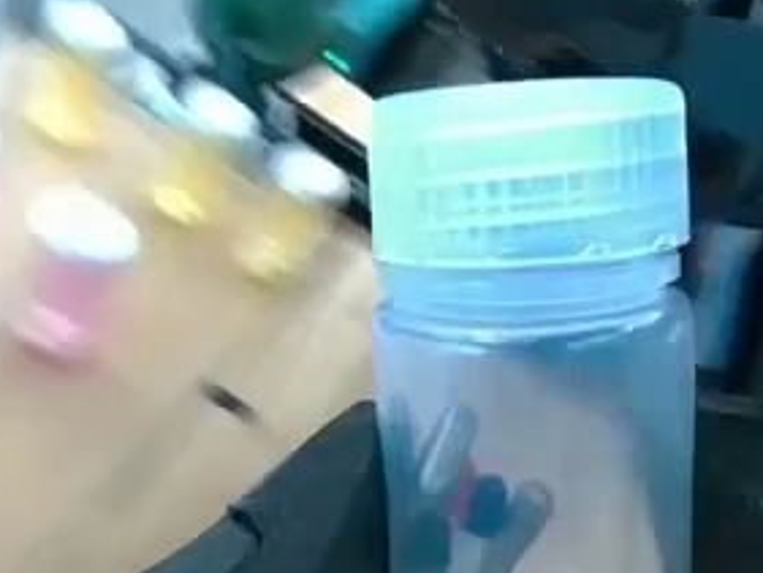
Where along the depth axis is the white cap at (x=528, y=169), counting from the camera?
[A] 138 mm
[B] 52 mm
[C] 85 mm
C
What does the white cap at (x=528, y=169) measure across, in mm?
18 mm
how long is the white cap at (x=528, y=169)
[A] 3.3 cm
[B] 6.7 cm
A
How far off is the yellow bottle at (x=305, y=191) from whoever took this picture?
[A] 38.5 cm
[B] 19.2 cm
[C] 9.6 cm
A
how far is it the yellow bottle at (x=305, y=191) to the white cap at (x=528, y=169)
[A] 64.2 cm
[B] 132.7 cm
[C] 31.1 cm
C
